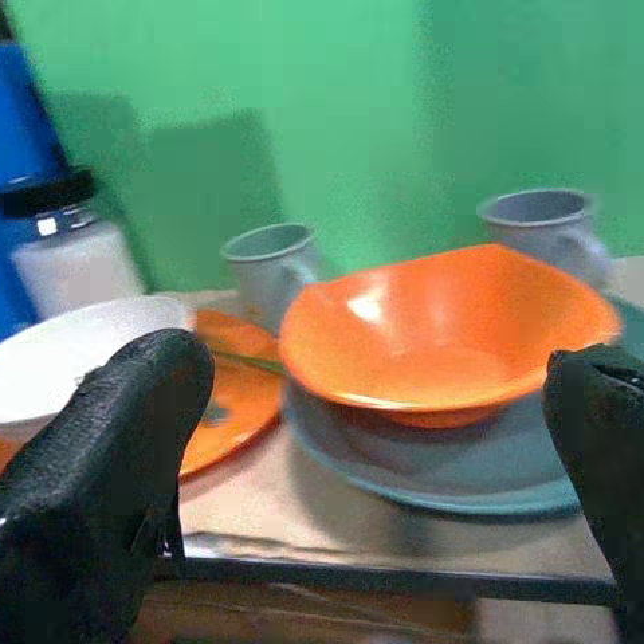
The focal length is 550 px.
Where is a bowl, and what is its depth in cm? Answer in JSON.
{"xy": [435, 341], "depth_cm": 39.0}
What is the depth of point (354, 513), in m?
0.280
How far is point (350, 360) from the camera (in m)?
0.361
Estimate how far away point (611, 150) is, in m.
0.457
